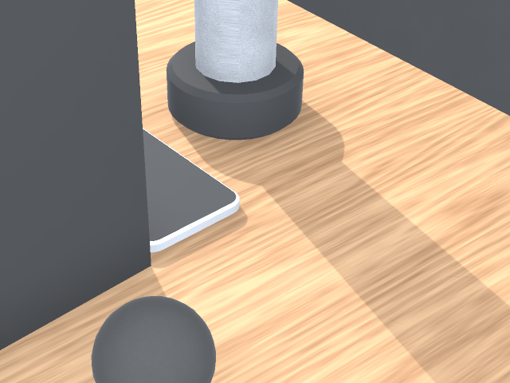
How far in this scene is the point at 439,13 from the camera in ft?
2.46

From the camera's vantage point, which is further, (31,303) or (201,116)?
(201,116)

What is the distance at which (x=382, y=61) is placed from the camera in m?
0.68

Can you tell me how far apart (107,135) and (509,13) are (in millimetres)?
407

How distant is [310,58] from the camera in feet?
2.24

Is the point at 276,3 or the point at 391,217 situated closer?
the point at 391,217

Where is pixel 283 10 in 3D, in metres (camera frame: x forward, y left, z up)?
(0.756, -0.025, 0.157)

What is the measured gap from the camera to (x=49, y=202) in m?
0.41

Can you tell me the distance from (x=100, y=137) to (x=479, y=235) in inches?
9.13

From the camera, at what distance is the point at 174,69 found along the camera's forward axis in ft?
1.94

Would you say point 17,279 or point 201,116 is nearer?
point 17,279

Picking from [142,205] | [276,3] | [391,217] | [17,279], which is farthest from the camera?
[276,3]

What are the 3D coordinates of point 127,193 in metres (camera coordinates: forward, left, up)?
(0.441, 0.065, -0.001)

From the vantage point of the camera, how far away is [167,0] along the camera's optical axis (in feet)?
2.52

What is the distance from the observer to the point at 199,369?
370mm

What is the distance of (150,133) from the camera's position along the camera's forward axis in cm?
57.5

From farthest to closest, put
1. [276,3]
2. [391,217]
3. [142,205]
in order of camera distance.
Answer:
[276,3] → [391,217] → [142,205]

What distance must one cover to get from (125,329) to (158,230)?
130 mm

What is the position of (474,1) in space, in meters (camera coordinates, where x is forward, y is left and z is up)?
(0.716, -0.181, 0.156)

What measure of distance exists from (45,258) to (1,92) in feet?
0.31

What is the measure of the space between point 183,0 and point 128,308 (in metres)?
0.45

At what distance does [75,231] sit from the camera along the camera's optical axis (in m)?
0.43

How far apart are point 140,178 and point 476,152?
0.25 meters
